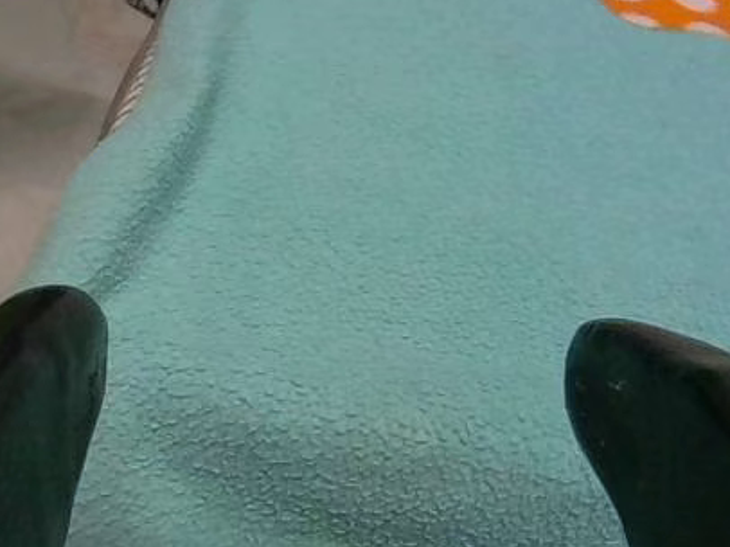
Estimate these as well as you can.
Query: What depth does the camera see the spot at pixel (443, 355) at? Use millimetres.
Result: around 182 millimetres
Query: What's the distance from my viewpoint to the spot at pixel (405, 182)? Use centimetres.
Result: around 21.7 centimetres
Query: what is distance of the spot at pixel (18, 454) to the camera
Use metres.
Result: around 0.068 metres
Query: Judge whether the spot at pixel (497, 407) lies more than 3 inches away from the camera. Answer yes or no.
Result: yes
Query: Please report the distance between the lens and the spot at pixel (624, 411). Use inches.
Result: around 3.6 inches
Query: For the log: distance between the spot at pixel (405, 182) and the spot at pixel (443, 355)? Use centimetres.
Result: around 5.9 centimetres
